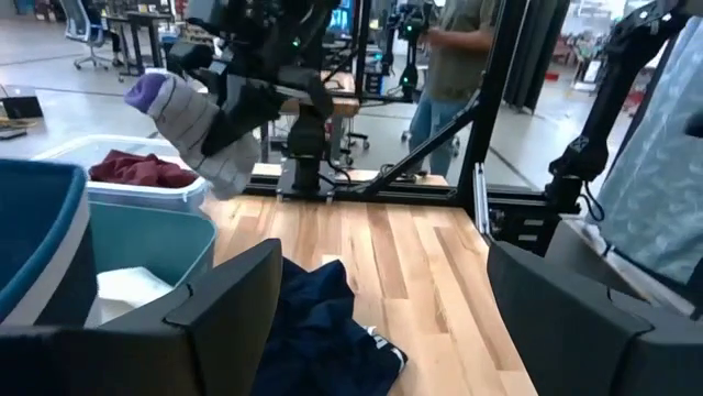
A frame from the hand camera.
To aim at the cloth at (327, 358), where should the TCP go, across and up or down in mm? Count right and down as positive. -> -42, 257
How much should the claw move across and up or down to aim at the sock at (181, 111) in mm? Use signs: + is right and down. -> -170, -21
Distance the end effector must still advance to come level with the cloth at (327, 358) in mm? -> 229
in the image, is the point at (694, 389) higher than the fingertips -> no
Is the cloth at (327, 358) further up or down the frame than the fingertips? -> down
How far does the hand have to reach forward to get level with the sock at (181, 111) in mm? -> 238
